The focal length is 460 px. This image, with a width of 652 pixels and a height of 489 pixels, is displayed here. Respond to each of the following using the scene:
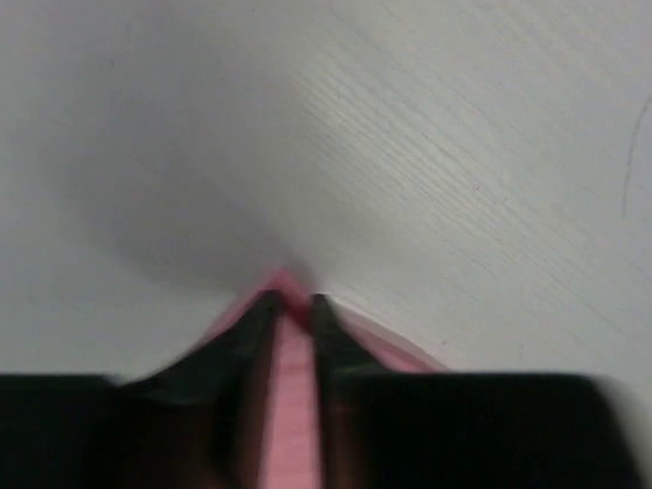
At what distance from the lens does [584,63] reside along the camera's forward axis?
0.452 feet

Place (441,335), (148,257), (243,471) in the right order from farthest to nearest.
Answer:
1. (441,335)
2. (148,257)
3. (243,471)

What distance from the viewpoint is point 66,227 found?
13.8 centimetres

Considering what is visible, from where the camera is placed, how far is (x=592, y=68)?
0.455 ft

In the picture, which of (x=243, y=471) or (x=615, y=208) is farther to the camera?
(x=615, y=208)

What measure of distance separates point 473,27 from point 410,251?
7.0 centimetres

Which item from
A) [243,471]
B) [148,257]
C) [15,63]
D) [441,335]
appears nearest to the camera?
[243,471]

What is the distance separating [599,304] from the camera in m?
0.173

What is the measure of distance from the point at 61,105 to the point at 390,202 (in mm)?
101

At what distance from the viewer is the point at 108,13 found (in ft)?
0.387

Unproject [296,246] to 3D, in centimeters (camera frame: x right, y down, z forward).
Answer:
(-1.0, 0.1, 15.0)

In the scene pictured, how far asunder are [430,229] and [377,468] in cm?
12.8

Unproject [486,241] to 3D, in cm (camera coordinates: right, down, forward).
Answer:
(5.5, -0.1, 15.7)

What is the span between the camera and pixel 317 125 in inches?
5.34

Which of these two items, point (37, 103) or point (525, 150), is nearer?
point (37, 103)

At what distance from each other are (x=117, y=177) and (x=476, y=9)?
0.376 feet

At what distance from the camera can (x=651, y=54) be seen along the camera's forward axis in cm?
13.9

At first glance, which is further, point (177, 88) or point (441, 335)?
point (441, 335)

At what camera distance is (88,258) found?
0.143 metres

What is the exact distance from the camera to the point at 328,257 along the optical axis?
0.152 m

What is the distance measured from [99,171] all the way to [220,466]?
0.103 metres

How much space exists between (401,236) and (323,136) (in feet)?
0.139

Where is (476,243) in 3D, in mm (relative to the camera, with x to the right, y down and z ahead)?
(51, 0, 157)
